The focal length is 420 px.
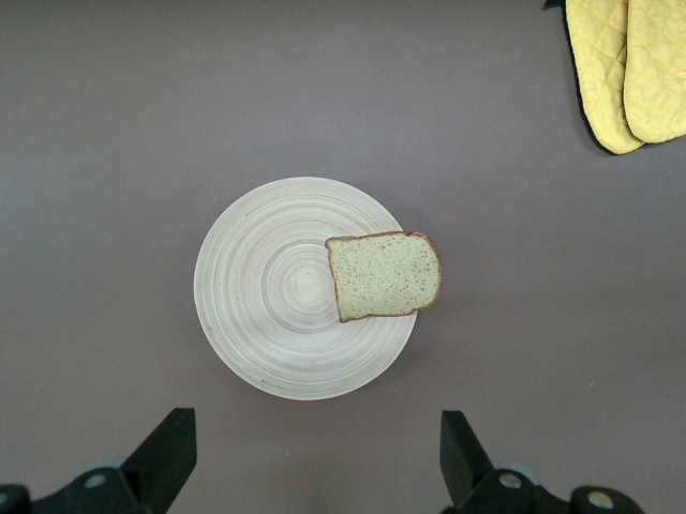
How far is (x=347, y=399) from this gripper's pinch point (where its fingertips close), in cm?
46.3

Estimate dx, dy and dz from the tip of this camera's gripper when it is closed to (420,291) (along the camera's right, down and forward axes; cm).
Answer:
(10.4, -2.4, 35.9)

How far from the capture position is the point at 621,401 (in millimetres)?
605

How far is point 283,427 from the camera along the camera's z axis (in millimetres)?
609

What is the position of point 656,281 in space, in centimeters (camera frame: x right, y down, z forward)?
(43.9, 2.7, 58.2)

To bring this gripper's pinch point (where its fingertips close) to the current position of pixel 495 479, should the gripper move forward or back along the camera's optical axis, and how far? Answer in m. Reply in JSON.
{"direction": "back", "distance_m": 0.059}

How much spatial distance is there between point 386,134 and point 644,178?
36.1cm

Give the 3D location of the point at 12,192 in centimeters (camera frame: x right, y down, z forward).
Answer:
(-45.9, -9.6, 56.6)

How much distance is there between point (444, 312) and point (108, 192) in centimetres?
49.5

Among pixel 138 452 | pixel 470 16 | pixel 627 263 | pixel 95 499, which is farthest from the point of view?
pixel 627 263

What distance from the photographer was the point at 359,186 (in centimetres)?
57.0

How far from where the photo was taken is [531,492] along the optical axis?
0.326 ft

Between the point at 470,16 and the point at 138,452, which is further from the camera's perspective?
the point at 470,16

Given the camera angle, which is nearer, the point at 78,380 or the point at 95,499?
the point at 95,499

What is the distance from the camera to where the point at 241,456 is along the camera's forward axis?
0.613 m

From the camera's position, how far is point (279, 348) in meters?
0.577

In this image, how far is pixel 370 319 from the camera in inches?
22.31

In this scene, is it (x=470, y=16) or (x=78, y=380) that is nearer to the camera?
(x=470, y=16)

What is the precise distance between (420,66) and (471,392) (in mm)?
461

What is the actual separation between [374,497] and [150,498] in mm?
589

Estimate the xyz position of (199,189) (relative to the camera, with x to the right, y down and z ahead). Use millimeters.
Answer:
(-201, -100, 569)

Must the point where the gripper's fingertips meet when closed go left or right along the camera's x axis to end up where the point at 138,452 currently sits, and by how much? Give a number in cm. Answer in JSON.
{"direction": "left", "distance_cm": 4.9}

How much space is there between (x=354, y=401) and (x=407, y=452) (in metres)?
0.113

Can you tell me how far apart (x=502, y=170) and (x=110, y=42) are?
1.807ft

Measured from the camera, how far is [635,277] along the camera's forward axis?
0.582m

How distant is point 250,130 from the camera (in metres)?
0.559

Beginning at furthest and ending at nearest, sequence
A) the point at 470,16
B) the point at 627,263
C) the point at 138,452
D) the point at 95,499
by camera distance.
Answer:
the point at 627,263
the point at 470,16
the point at 138,452
the point at 95,499
